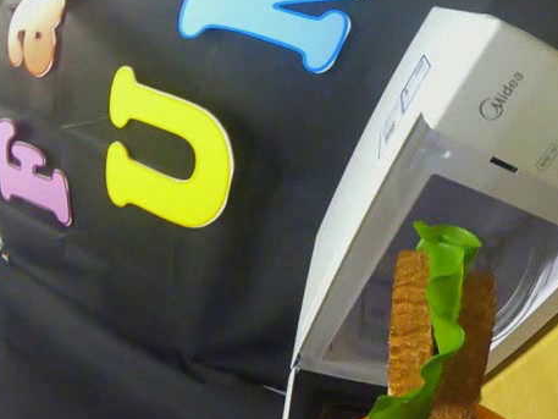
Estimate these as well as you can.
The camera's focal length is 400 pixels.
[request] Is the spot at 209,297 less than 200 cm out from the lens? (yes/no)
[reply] Yes.
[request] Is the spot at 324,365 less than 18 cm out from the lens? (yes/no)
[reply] No.
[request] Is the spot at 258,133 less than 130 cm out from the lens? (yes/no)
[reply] Yes.
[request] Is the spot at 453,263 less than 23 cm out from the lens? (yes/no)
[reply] Yes.
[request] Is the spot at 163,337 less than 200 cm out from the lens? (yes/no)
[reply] Yes.
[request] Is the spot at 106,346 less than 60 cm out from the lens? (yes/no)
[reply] No.
